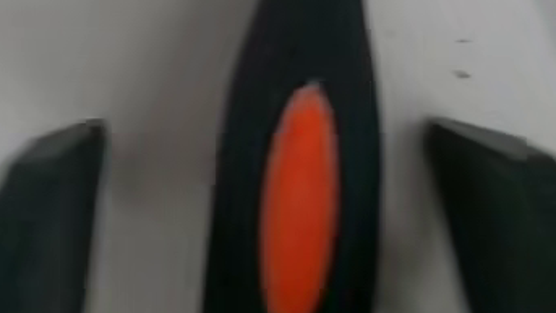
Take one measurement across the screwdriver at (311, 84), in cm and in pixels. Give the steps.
True size ≈ 2.1 cm
Edges: (232, 77), (375, 90)
Apparent size = sqrt((375 - 232)^2 + (90 - 77)^2) = 144 px
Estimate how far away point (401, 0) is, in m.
0.103
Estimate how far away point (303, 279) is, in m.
0.082
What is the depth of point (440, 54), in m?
0.100
